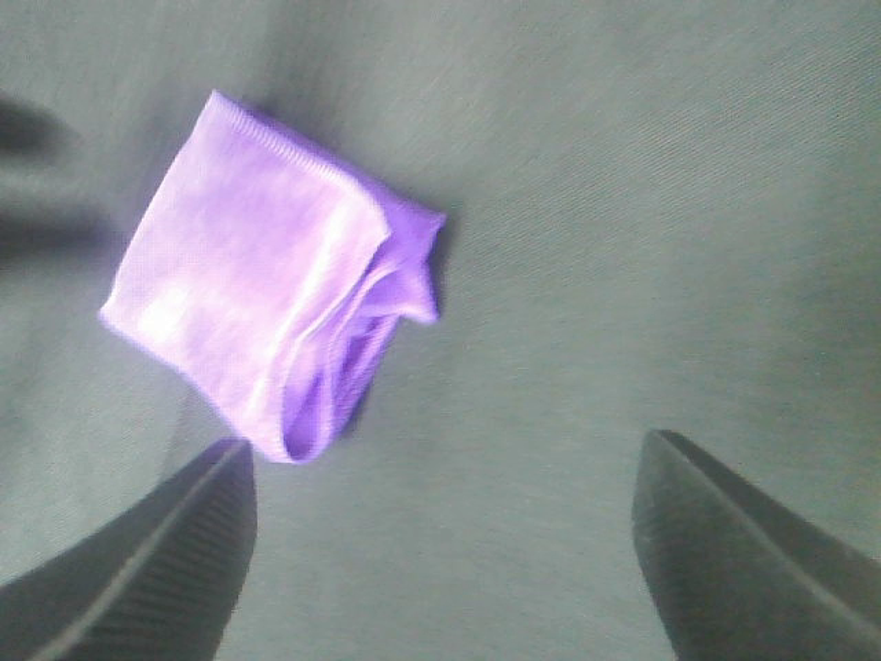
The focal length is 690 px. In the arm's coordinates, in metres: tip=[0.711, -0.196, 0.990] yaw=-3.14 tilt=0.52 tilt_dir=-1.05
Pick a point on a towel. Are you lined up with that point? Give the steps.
Towel: at (260, 322)
Going straight down, the gripper lands at: (556, 408)
Error right in the image ~ -0.158 m
Error up in the image ~ 0.043 m
Image right, in the arm's axes = (cos(yaw), sin(yaw)) = (cos(-3.14), sin(-3.14)) = (-1.000, -0.002)
Image up, in the arm's axes = (-sin(yaw), cos(yaw)) = (0.002, -1.000)
Move = error right * image right + error up * image up = -0.158 * (-1.000, -0.002) + 0.043 * (0.002, -1.000) = (0.158, -0.043) m
Goal = tip + move = (0.711, -0.196) + (0.158, -0.043) = (0.869, -0.239) m
Distance to move = sqrt(0.158**2 + (-0.043)**2) = 0.164 m
Lined up (within 0.02 m)? 0.164 >= 0.02, so no
